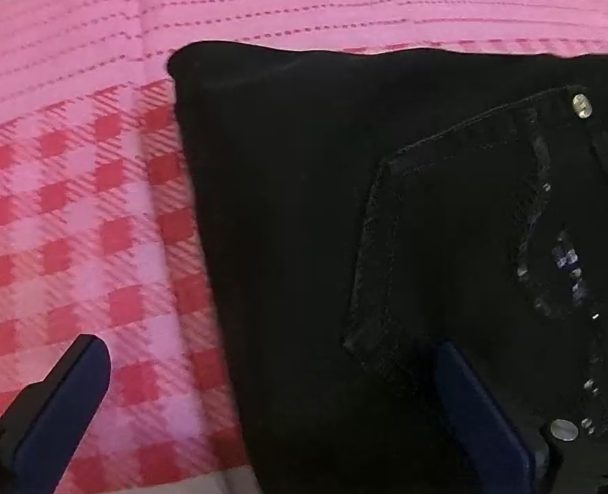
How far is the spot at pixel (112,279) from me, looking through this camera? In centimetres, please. 13.6 cm
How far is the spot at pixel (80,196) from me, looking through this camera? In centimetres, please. 14.6 cm
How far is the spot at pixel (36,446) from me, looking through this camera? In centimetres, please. 6.6 cm
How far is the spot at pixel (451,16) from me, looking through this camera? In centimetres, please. 22.7 cm
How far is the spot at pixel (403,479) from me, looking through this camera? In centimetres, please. 10.2 cm
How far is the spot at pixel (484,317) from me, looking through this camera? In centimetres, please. 11.7 cm
